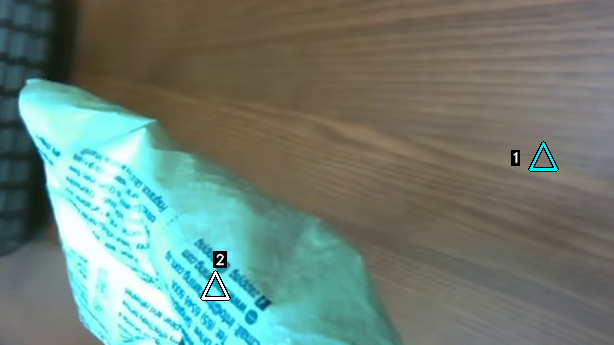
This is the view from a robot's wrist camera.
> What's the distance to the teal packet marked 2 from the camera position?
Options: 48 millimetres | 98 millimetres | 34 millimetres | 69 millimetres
69 millimetres
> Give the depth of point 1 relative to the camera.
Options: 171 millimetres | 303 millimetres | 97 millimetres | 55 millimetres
303 millimetres
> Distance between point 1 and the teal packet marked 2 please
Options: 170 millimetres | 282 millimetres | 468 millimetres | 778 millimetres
282 millimetres
